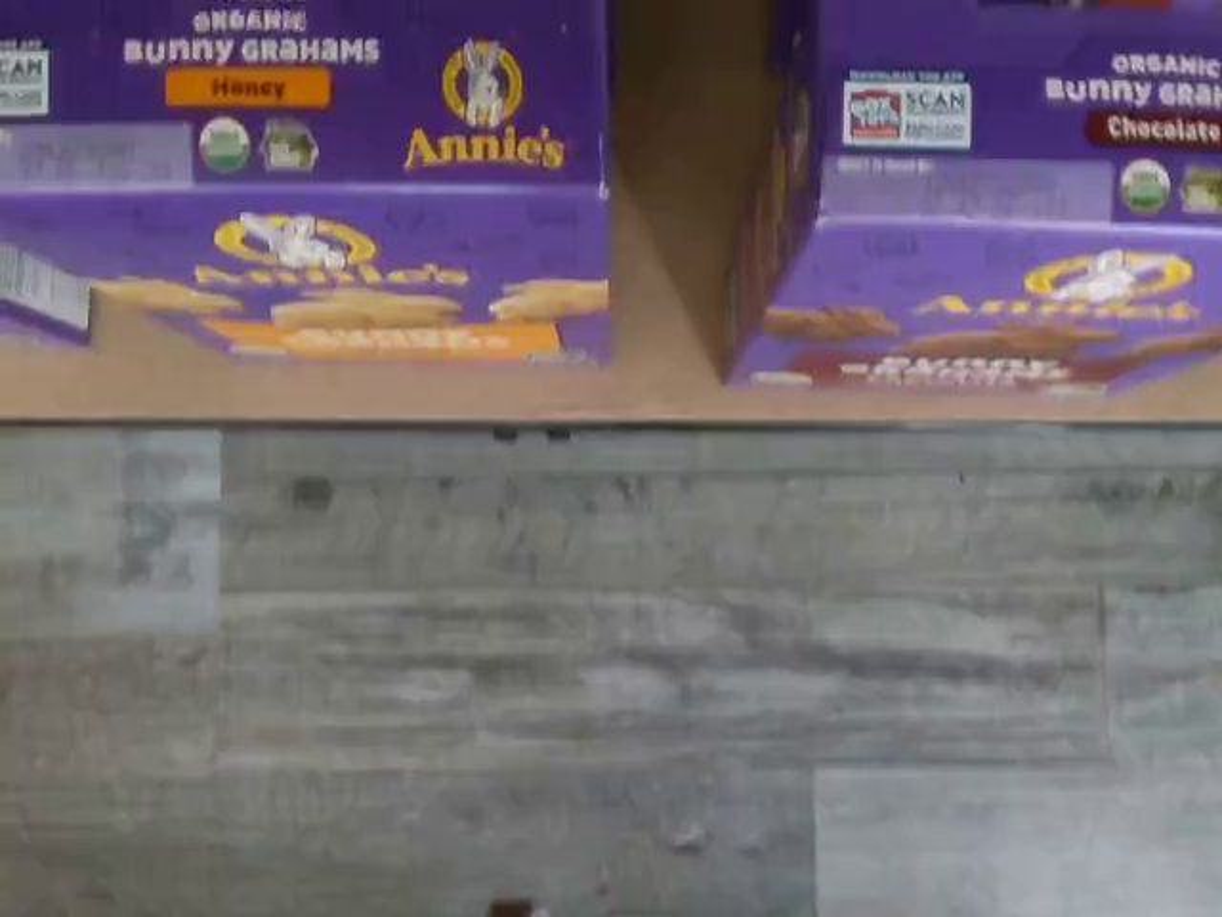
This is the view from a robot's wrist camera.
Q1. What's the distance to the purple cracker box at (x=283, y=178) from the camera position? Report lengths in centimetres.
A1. ~22.5 centimeters

